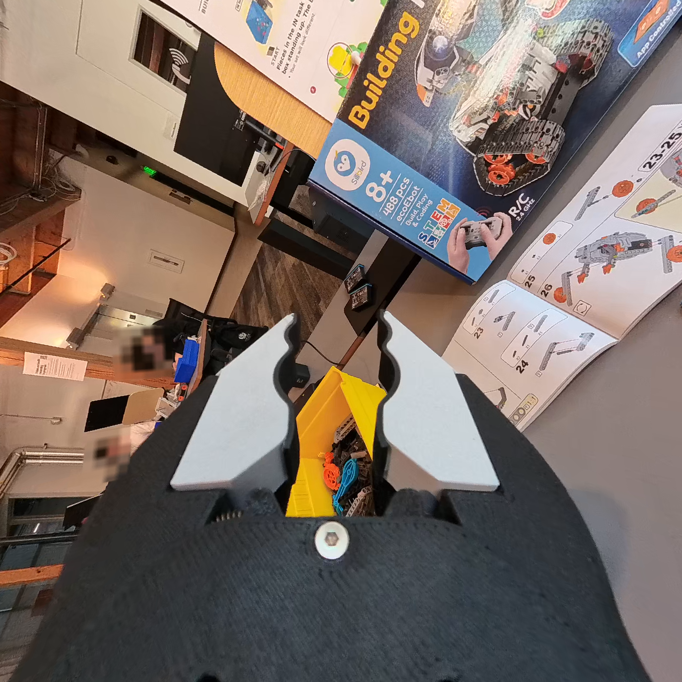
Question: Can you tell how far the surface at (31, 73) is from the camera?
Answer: Approximately 285.0cm.

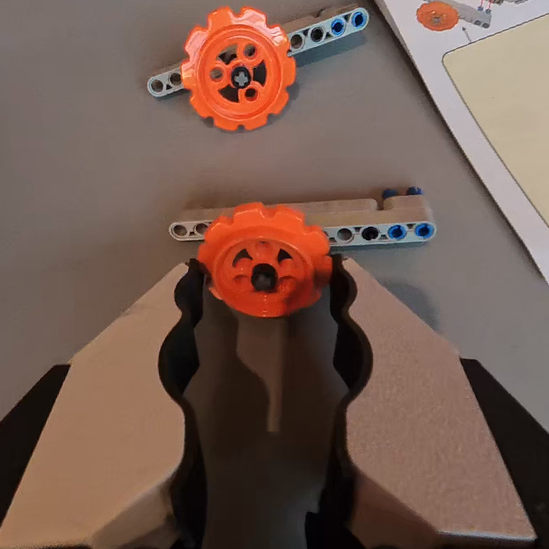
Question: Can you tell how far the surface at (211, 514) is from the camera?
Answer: Approximately 13.3cm.

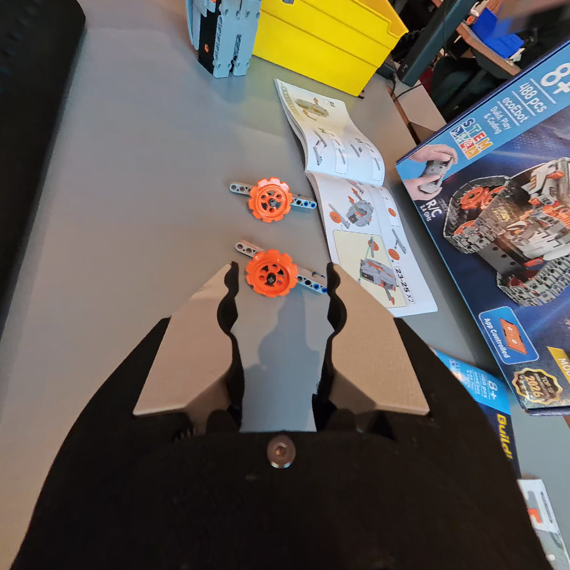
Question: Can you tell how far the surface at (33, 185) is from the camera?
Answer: Approximately 15.8cm.

